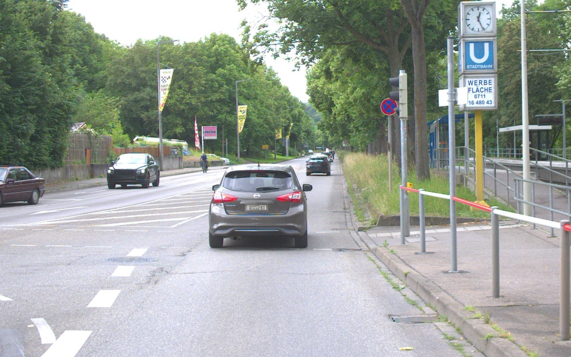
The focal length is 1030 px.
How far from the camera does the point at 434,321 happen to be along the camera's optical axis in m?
10.4

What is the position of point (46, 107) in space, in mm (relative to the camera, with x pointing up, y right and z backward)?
(3381, -11528, -49682)

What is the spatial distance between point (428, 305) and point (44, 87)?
39.0 metres

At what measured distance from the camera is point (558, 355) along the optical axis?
756 centimetres

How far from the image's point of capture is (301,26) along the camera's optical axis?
3780cm

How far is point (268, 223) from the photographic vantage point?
682 inches

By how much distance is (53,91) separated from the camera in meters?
49.8

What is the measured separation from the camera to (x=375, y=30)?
39.2 metres

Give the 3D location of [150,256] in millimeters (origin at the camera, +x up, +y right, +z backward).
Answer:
(-1289, -2245, -17188)

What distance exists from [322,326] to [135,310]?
2140 mm

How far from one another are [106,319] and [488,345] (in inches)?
154

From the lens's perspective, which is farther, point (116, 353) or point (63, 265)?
point (63, 265)

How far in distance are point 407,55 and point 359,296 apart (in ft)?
80.5

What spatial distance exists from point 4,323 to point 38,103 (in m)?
39.0

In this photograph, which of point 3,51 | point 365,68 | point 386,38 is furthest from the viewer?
point 365,68

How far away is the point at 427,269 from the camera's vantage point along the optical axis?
1400 centimetres

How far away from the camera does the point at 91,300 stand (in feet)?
37.9

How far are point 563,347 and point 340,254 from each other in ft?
32.8

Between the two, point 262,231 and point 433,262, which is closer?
point 433,262

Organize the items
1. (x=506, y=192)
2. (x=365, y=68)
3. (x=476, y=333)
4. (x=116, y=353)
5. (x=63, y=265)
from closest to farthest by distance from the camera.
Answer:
(x=116, y=353)
(x=476, y=333)
(x=63, y=265)
(x=506, y=192)
(x=365, y=68)

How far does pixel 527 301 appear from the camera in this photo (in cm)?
1049

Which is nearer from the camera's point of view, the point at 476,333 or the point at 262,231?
the point at 476,333

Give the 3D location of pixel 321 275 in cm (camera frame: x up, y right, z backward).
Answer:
(-136, 50, -1453)
